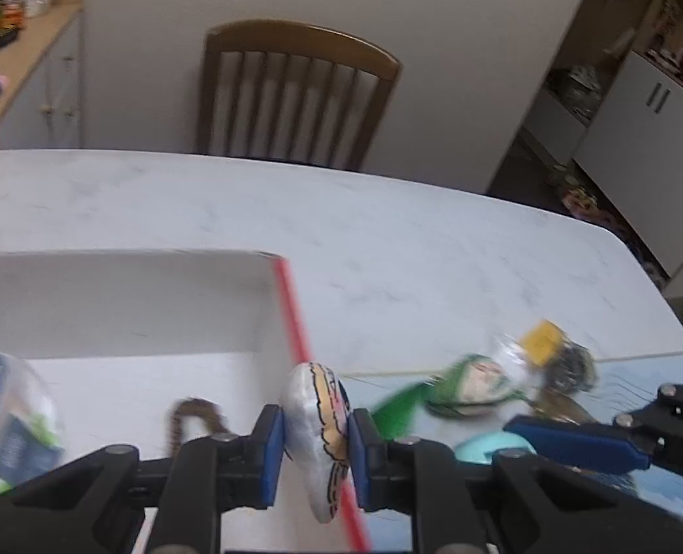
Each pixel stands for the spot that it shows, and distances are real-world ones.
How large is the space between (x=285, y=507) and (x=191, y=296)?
15.8 cm

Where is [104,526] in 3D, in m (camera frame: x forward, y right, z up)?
(0.065, -0.038, -0.040)

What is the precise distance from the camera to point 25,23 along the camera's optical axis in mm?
711

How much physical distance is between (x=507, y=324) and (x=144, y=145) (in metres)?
1.05

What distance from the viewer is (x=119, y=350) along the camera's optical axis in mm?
340

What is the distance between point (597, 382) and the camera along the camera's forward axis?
0.49 meters

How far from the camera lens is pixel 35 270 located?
26.7cm

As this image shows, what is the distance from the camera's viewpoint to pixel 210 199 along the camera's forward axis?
510mm

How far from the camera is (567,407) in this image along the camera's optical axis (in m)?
0.40

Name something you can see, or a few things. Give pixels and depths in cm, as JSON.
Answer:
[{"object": "wooden chair", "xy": [294, 95], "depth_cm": 110.9}, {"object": "dark packet", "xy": [571, 369], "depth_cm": 44.2}, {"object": "plastic packet", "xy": [17, 427], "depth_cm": 24.4}, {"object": "yellow box", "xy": [545, 336], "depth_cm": 46.4}, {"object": "small stuffed doll charm", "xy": [320, 434], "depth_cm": 13.9}, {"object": "green-tasselled face charm", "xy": [467, 385], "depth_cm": 38.0}]

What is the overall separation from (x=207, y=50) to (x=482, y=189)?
3.352 ft

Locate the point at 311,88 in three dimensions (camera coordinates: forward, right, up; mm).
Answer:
(1105, -68, 453)

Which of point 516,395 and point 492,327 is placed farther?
point 492,327

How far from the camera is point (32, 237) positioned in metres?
0.40

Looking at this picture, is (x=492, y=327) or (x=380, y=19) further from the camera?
(x=380, y=19)

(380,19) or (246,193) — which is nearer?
(246,193)

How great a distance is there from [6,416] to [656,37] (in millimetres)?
3013

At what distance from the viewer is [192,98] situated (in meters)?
1.13
